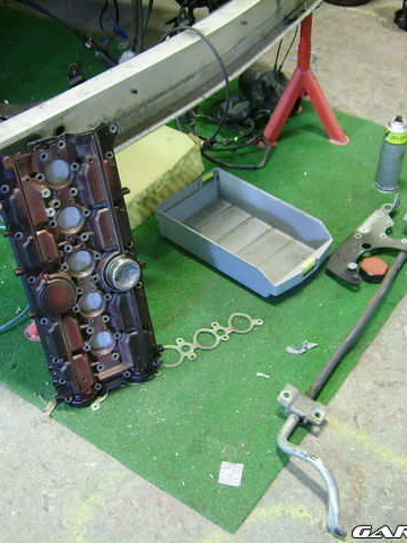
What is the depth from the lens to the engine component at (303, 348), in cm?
159.6
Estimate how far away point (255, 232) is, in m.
1.789
